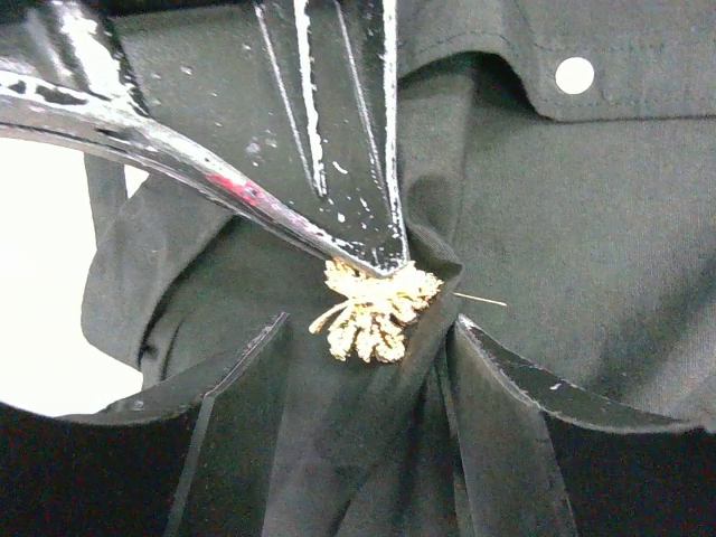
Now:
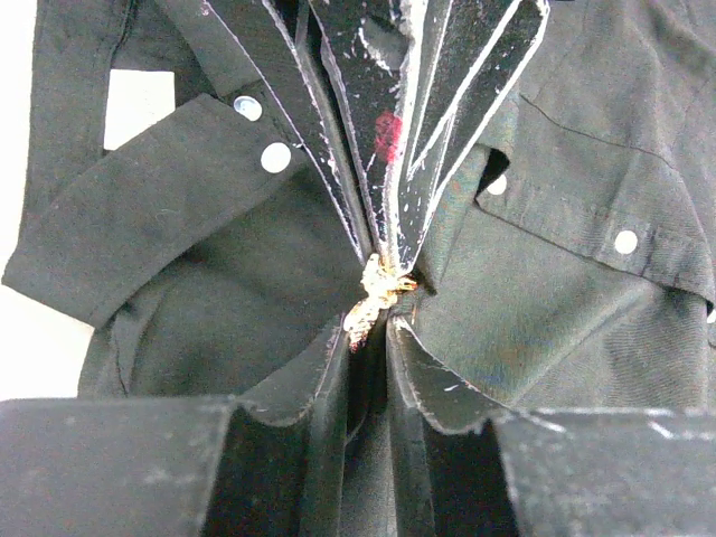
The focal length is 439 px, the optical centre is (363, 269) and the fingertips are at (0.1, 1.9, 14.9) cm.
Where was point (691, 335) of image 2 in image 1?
out of view
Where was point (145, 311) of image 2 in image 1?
[162, 349]
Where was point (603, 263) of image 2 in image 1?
out of view
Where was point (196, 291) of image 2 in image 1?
[206, 322]
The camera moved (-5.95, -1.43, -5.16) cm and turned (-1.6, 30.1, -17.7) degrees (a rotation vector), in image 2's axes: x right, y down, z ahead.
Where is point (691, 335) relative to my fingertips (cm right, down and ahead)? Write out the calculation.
Same point in image 1: out of view, so can't triangulate
Depth ≈ 23.2 cm
Right of the camera ≈ 17.6 cm
Down from the camera ≈ 3.5 cm
Offset = (right, down, depth) - fingertips = (17.6, 3.5, 23.2) - (0.1, 1.9, 14.9) = (17.5, 1.6, 8.3) cm
Would the fingertips close on that exact spot? no
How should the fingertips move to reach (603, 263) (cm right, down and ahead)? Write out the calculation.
Same point in image 1: out of view, so can't triangulate
Depth ≈ 23.0 cm
Right of the camera = (x - centre x) * depth / focal length = (603 - 363) * 23.0 / 439 = 12.6 cm
Down from the camera = (y - centre y) * depth / focal length = (263 - 269) * 23.0 / 439 = -0.3 cm
Offset = (right, down, depth) - fingertips = (12.6, -0.3, 23.0) - (0.1, 1.9, 14.9) = (12.5, -2.2, 8.1) cm
Would the fingertips close on that exact spot? no
